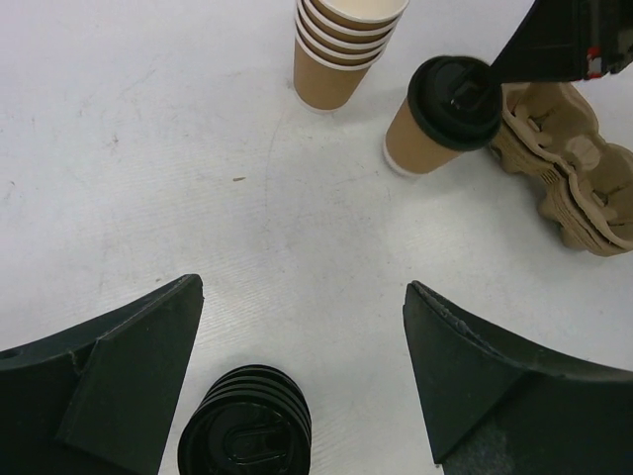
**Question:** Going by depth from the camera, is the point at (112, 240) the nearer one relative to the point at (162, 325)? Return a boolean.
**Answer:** False

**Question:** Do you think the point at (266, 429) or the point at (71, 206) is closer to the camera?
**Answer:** The point at (266, 429)

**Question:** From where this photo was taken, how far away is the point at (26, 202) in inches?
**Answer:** 13.5 inches

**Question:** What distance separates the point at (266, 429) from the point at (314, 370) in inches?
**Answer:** 3.4 inches

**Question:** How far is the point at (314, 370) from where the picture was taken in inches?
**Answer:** 13.9 inches

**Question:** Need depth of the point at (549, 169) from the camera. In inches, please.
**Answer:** 15.6 inches

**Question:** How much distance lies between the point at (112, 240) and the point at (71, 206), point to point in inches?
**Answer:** 1.9 inches

